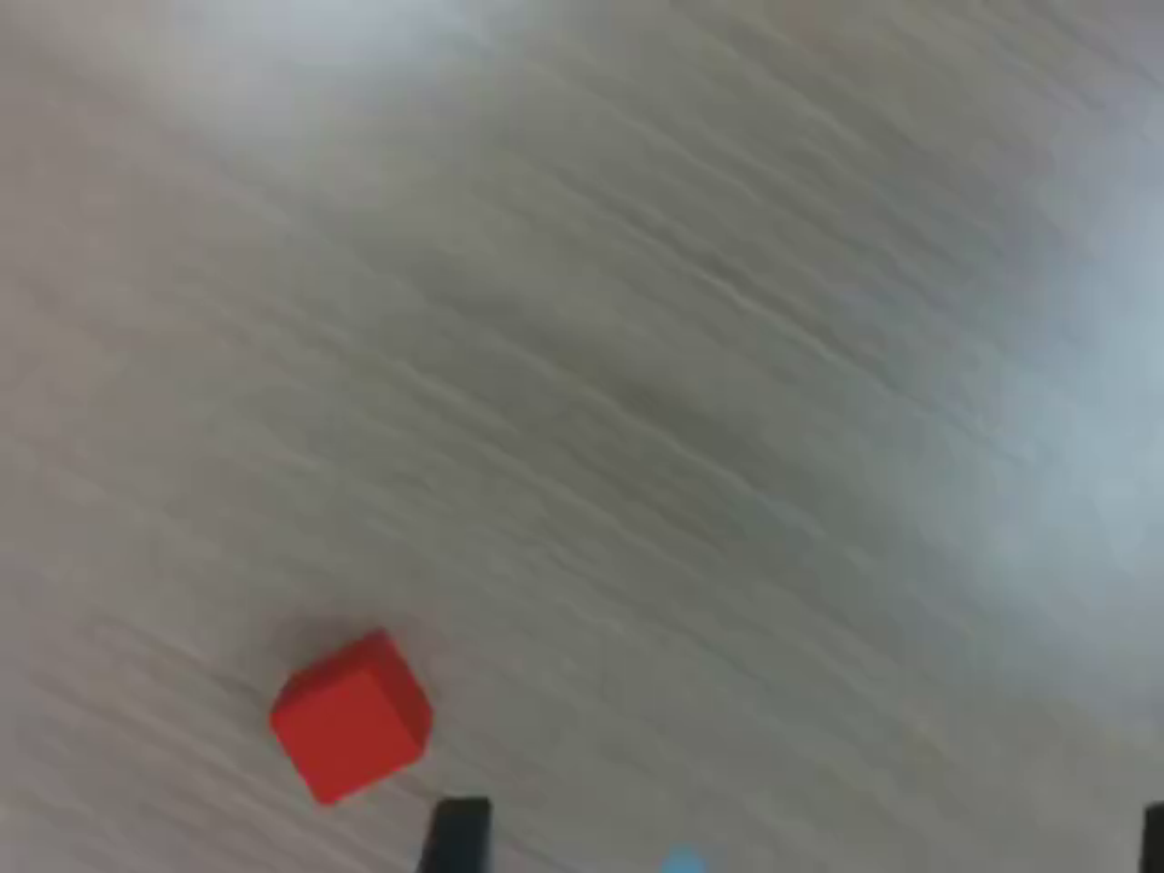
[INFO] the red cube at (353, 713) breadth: 34 millimeters
